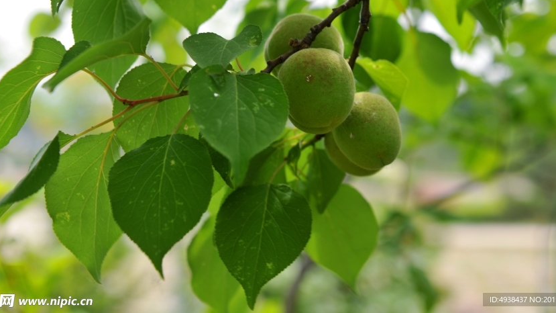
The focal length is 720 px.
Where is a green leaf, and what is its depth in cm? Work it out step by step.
Position in the image: (84, 200)
Endpoints: (86, 137), (96, 281)
Size in the image = sqrt((96 - 86)**2 + (281 - 137)**2) = 144 px
Physical size ~ 6.6 cm
Depth = focal length * physical size / size in the image = 720 * 6.6 / 144 = 33.0 cm
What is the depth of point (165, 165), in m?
0.291
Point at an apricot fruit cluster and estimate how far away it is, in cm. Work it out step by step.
Position in the image: (333, 99)
Endpoints: (278, 23), (381, 166)
Size in the image = sqrt((381 - 278)**2 + (166 - 23)**2) = 176 px
Physical size ~ 8.5 cm
Depth = focal length * physical size / size in the image = 720 * 8.5 / 176 = 34.8 cm
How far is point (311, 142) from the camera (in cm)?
37.4
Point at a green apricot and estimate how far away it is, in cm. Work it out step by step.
Position in the image: (318, 89)
Endpoints: (312, 49), (324, 132)
Size in the image = sqrt((324 - 312)**2 + (132 - 49)**2) = 84 px
Physical size ~ 3.7 cm
Depth = focal length * physical size / size in the image = 720 * 3.7 / 84 = 31.7 cm
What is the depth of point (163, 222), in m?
0.281
